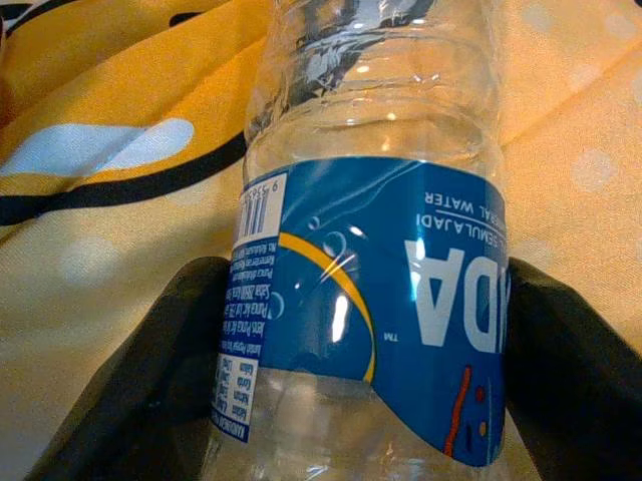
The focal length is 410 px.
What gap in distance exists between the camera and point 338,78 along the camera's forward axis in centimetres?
8.1

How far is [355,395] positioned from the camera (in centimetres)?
6.2

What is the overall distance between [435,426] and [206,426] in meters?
0.04

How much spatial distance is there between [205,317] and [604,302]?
0.10 metres

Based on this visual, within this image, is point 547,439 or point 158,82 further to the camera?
point 158,82

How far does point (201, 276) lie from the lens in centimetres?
8.0

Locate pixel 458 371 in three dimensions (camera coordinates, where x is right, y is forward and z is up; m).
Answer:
(0.022, 0.065, -0.021)

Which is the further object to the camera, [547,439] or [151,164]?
[151,164]

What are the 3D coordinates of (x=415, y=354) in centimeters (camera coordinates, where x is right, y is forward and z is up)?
(1.5, 6.3, -1.8)

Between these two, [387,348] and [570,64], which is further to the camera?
[570,64]

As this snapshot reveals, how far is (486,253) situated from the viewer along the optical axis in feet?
0.23

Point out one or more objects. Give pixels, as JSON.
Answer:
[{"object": "clear plastic water bottle", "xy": [371, 252]}]

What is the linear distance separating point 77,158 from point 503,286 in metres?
0.10

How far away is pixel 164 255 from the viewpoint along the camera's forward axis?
0.329 ft

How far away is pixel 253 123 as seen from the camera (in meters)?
0.09

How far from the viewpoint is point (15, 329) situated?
0.298ft

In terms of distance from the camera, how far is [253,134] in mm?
91
